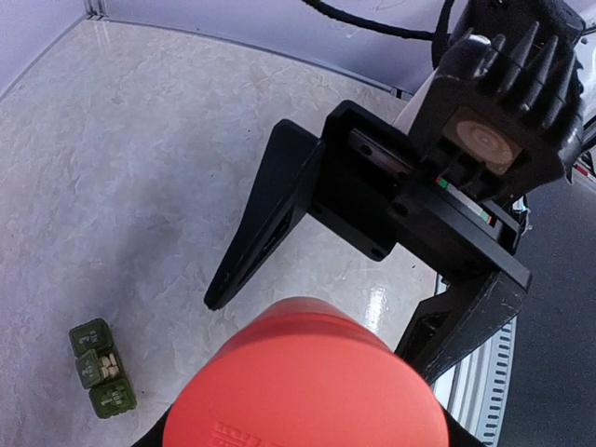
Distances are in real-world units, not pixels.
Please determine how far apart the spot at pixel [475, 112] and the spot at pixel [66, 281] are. 36.9 centimetres
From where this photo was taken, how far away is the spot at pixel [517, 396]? 30.4 centimetres
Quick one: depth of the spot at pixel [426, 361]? 10.5 centimetres
